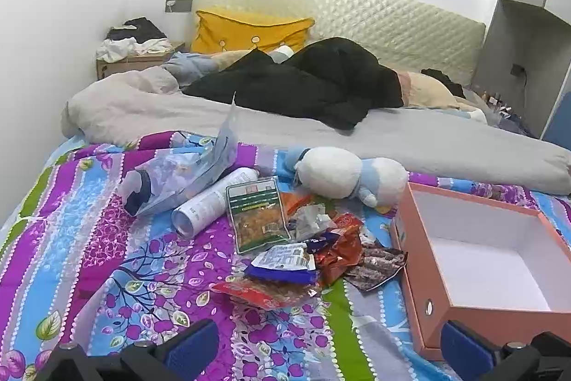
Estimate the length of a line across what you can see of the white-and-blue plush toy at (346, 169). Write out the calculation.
Actual size ~ 10.1 cm
Edges: (340, 198), (350, 151)
Size in the image = sqrt((350 - 340)**2 + (198 - 151)**2) = 48 px
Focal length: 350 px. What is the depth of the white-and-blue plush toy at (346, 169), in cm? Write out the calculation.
Depth = focal length * actual size / size in the image = 350 * 10.1 / 48 = 73.6 cm
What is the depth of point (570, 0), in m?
1.229
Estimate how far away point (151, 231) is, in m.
0.540
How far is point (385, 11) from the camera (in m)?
1.696
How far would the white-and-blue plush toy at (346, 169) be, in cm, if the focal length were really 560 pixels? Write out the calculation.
Depth = focal length * actual size / size in the image = 560 * 10.1 / 48 = 117.8 cm
